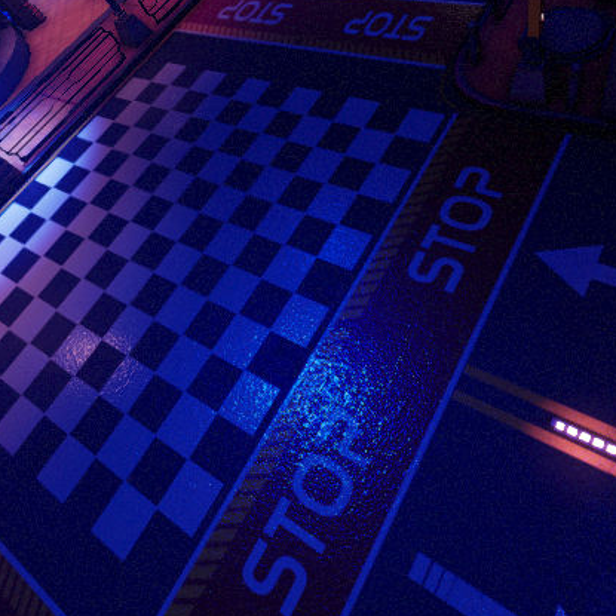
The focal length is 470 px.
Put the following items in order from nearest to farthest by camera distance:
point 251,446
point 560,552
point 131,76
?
point 560,552 → point 251,446 → point 131,76

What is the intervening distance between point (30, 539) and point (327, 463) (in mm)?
5750

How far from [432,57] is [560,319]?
7.88 metres

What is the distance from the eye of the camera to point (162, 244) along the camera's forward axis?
11989 mm

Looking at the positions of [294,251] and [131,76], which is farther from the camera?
[131,76]

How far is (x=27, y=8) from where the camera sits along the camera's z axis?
1942 centimetres

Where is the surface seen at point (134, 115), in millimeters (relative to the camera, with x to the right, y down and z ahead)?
(-5306, -6026, 14982)

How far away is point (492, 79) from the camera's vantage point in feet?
33.9

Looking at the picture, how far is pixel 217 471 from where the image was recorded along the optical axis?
29.3ft

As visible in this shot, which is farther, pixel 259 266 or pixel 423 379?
pixel 259 266

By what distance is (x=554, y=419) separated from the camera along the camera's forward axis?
712 cm

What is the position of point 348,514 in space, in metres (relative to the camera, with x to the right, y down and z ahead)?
(0.68, 3.23, 7.81)

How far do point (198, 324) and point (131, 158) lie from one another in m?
6.43

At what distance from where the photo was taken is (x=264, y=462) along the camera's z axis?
342 inches

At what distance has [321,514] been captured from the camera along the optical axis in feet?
26.1

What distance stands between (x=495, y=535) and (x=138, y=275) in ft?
30.3

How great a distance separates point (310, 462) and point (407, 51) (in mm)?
10542

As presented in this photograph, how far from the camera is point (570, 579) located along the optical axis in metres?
6.37

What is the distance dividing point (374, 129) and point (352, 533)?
8653 millimetres

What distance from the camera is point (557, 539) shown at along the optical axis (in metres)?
6.60

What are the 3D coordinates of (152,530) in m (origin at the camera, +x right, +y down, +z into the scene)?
(-2.60, 3.77, 8.92)

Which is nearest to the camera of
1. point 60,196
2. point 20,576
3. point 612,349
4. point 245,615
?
point 612,349

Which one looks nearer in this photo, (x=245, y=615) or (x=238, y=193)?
(x=245, y=615)
